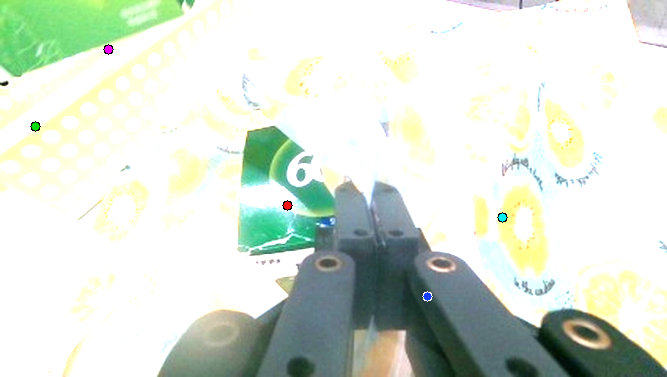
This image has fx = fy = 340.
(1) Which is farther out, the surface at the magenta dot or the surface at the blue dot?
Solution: surface at the magenta dot
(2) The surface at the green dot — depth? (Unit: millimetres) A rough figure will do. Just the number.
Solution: 222
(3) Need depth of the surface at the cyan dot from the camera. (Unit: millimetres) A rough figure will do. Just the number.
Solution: 196
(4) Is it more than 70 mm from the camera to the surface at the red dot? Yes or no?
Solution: Yes
